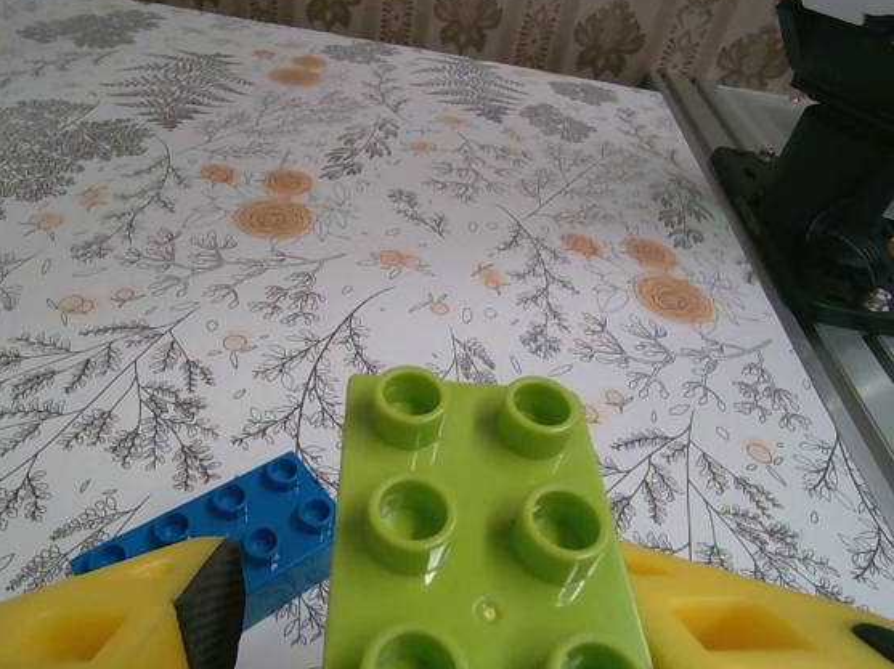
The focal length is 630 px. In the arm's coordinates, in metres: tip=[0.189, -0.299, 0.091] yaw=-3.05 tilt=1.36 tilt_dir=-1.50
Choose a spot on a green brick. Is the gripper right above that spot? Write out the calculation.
Green brick: pixel (482, 600)
Where the gripper would land: (397, 566)
Error right in the picture ≈ 0.005 m
Error up in the picture ≈ -0.020 m
Picture right, in the arm's axes = (cos(yaw), sin(yaw)) = (cos(-3.05), sin(-3.05)) = (-0.996, -0.091)
Picture up, in the arm's axes = (-sin(yaw), cos(yaw)) = (0.091, -0.996)
Move = error right × picture right + error up × picture up = 0.005 × (-0.996, -0.091) + (-0.020) × (0.091, -0.996) = (-0.007, 0.019) m
Goal = tip + move = (0.189, -0.299) + (-0.007, 0.019) = (0.182, -0.280) m
Length of the move = √((-0.007)² + 0.019²) = 0.02025 m
Lined up (within 0.02 m)? 0.02025 ≥ 0.02, so no
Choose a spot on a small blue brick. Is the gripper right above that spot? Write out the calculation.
Small blue brick: pixel (275, 509)
Where the gripper would land: (397, 566)
Error right in the picture ≈ -0.026 m
Error up in the picture ≈ 0.051 m
Picture right, in the arm's axes = (cos(yaw), sin(yaw)) = (cos(-3.05), sin(-3.05)) = (-0.996, -0.091)
Picture up, in the arm's axes = (-sin(yaw), cos(yaw)) = (0.091, -0.996)
Move = error right × picture right + error up × picture up = -0.026 × (-0.996, -0.091) + 0.051 × (0.091, -0.996) = (0.031, -0.048) m
Goal = tip + move = (0.189, -0.299) + (0.031, -0.048) = (0.220, -0.347) m
Length of the move = √(0.031² + (-0.048)²) = 0.057 m
Lined up (within 0.02 m)? 0.057 ≥ 0.02, so no
